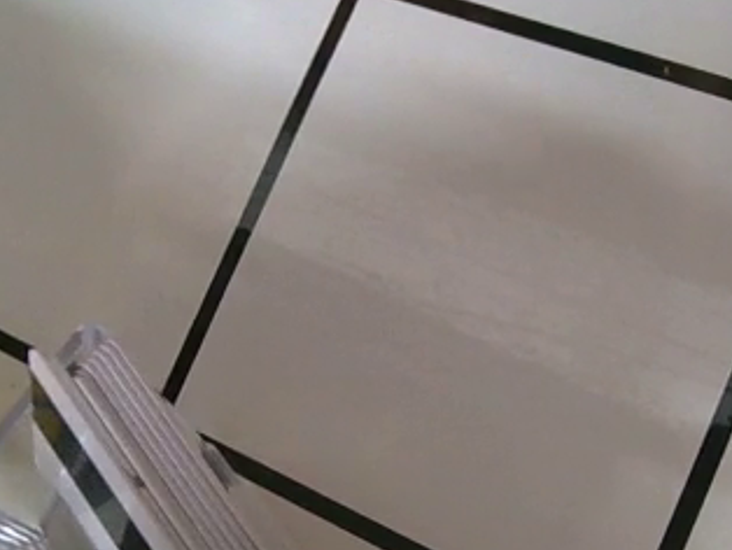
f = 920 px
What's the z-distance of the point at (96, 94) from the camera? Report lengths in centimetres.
21.0
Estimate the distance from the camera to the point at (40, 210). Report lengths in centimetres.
20.9
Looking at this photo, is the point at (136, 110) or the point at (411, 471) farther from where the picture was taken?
point at (136, 110)
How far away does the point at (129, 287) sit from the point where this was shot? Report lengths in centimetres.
19.7
